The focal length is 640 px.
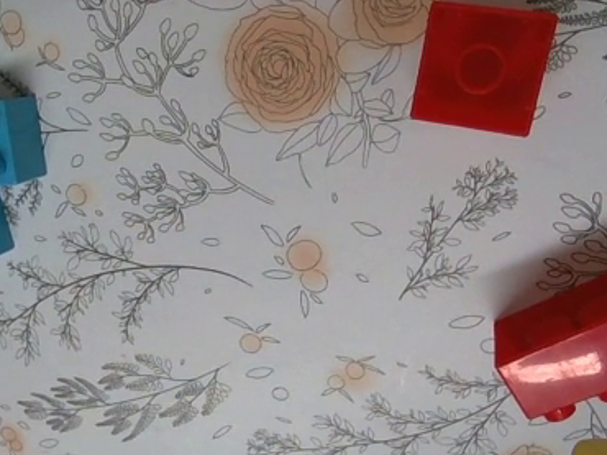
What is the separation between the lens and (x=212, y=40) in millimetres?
216

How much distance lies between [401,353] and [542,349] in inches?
2.21

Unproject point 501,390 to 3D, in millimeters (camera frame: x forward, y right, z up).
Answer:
(224, 66, -55)

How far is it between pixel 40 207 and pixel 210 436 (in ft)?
0.383

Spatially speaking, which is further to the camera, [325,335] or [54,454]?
[54,454]

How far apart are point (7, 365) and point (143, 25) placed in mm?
167

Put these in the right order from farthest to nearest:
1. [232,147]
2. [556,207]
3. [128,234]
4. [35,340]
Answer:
1. [35,340]
2. [128,234]
3. [232,147]
4. [556,207]

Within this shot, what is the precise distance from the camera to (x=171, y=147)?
23.0 cm

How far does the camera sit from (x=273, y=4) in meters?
0.208

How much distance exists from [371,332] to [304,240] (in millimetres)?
40

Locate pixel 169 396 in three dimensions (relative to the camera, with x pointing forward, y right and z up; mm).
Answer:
(261, -56, -70)

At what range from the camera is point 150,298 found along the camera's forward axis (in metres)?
0.250

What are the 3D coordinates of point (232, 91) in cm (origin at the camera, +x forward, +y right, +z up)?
(21.9, -2.5, 4.7)

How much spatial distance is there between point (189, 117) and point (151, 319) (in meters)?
0.083

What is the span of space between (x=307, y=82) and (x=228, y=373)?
116 millimetres

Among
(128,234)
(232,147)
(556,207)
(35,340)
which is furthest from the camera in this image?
(35,340)

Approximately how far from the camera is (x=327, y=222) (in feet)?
0.732

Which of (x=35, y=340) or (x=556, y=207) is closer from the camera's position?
(x=556, y=207)

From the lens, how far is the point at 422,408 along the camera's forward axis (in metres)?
0.233

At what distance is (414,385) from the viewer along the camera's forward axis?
0.231 m

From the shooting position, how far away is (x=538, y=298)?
0.212 m

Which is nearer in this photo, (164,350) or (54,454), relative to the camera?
(164,350)

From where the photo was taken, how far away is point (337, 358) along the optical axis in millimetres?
236
